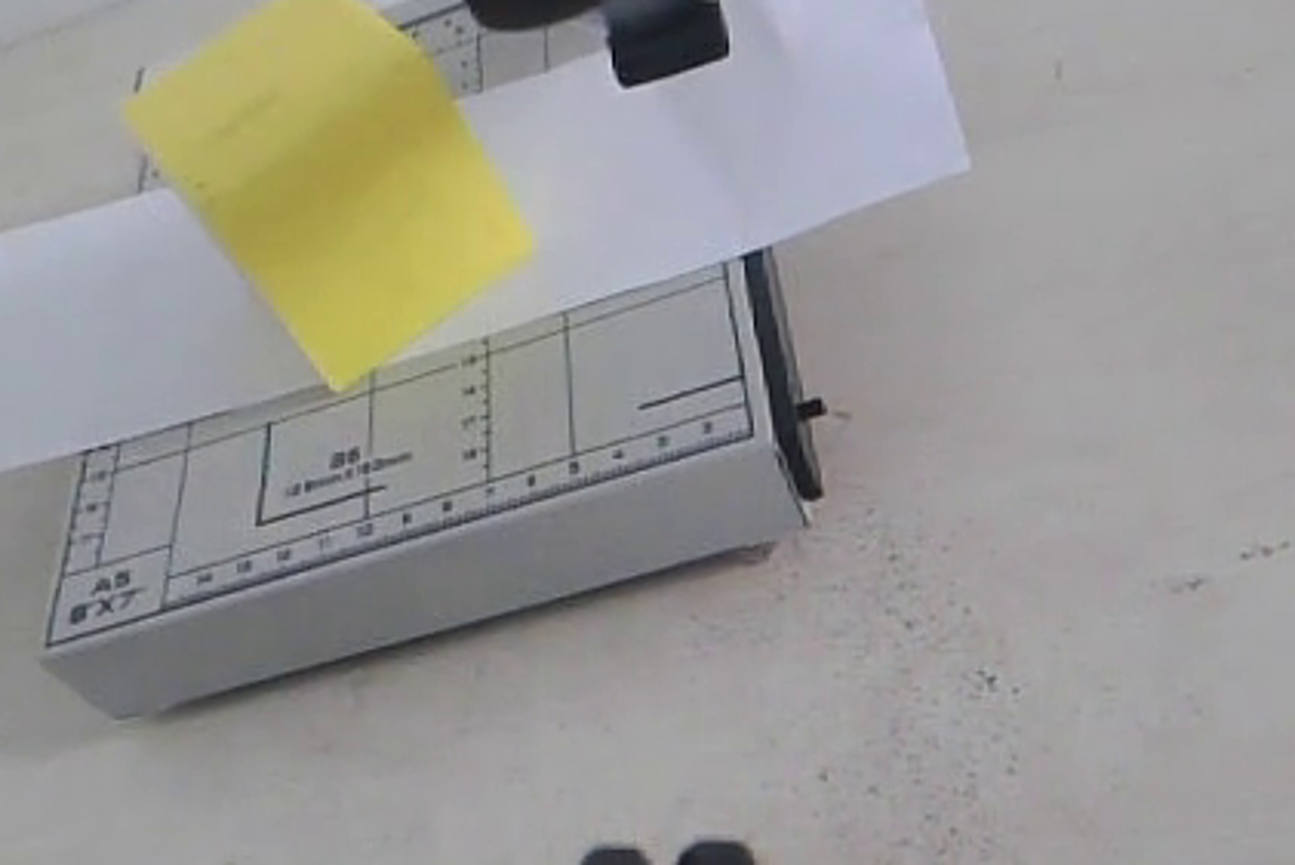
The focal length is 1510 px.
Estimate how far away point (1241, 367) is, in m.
0.331
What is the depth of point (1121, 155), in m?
0.380
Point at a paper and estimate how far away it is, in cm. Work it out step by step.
Location: (315, 136)
Opposite edges: (232, 29), (442, 314)
Size in the image = sqrt((442 - 232)^2 + (314 - 29)^2) = 354 px
Actual size: about 8.1 cm
Depth = focal length * actual size / size in the image = 1510 * 8.1 / 354 = 34.6 cm
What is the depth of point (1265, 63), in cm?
38.2
